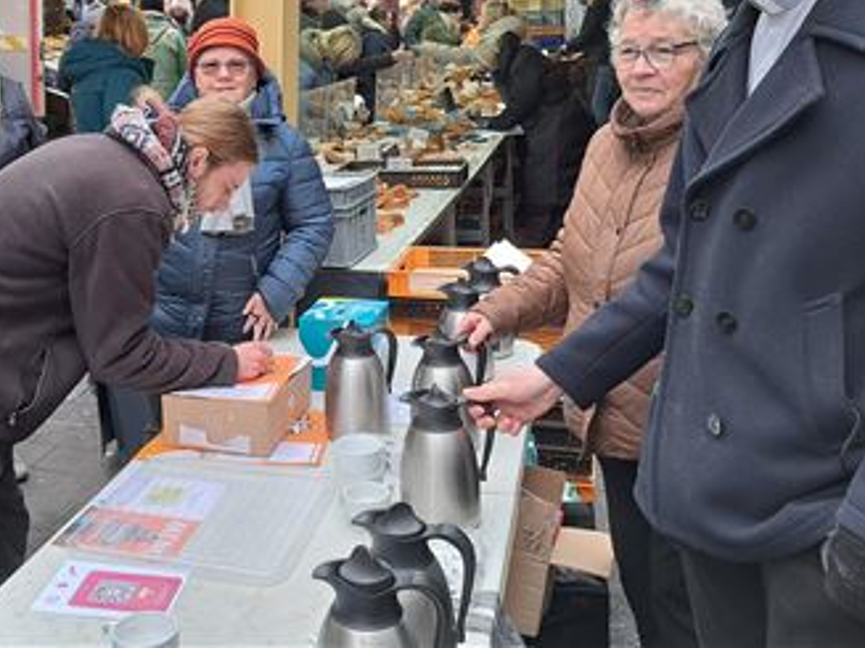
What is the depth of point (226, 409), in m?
2.48
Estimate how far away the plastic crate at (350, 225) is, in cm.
432.0
